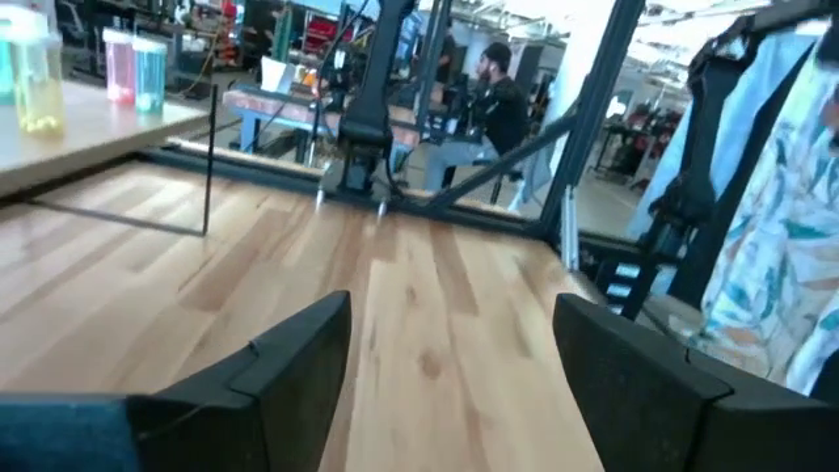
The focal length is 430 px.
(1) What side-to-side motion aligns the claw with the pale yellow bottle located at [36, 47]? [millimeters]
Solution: left: 251 mm
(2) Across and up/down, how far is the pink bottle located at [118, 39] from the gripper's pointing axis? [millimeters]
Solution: left: 289 mm; up: 96 mm
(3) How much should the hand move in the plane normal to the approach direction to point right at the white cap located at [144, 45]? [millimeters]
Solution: left: 260 mm; up: 91 mm
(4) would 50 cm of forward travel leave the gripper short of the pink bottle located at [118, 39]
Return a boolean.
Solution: false
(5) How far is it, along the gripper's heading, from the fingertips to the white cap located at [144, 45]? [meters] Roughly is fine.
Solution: 0.31 m
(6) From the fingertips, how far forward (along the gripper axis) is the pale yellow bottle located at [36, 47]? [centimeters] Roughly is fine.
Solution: 19 cm
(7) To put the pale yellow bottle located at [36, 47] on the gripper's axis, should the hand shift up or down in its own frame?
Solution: up
